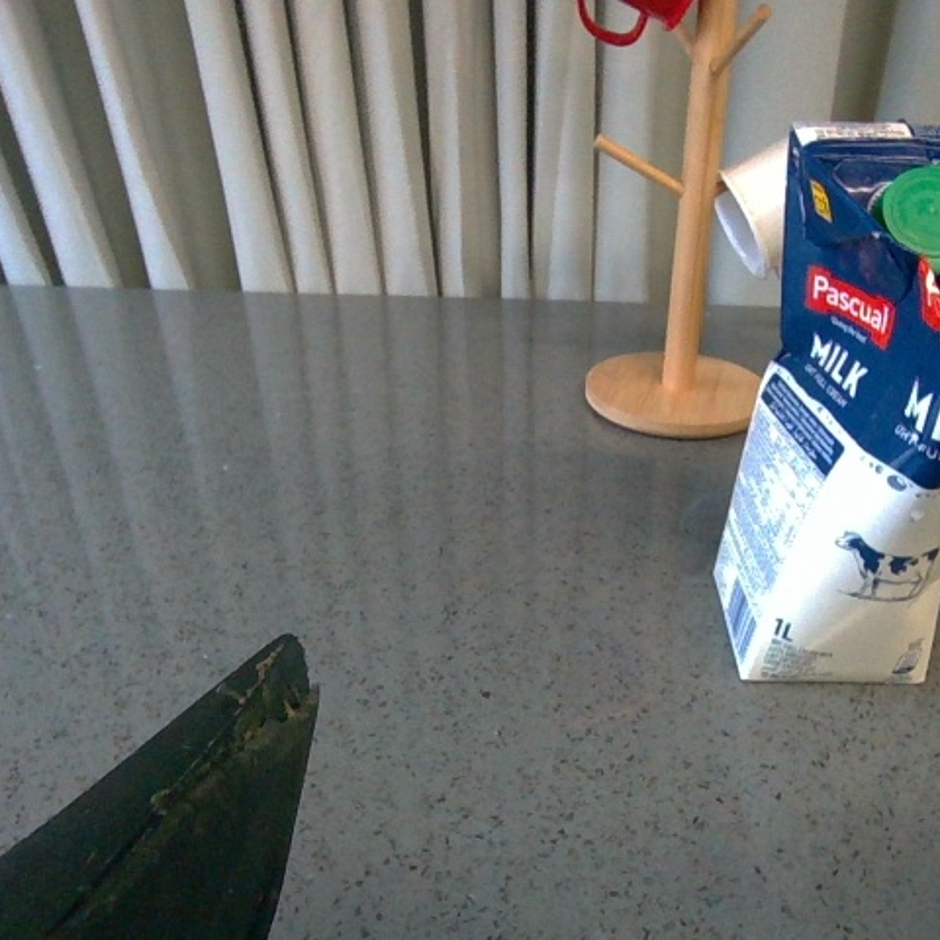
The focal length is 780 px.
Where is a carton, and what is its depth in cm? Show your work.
Location: (833, 557)
Opposite edges: (820, 680), (916, 128)
Size in pixels = √((916 - 820)² + (680 - 128)²) = 560 px
Real size ≈ 19.6 cm
Depth = focal length · real size / size in pixels = 780 · 19.6 / 560 = 27.3 cm
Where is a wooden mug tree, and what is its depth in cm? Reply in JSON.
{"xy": [676, 392], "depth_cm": 52.5}
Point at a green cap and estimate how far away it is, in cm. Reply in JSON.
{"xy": [933, 210], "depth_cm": 23.0}
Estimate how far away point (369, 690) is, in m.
0.295
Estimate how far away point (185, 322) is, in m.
0.658
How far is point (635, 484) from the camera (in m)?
0.441
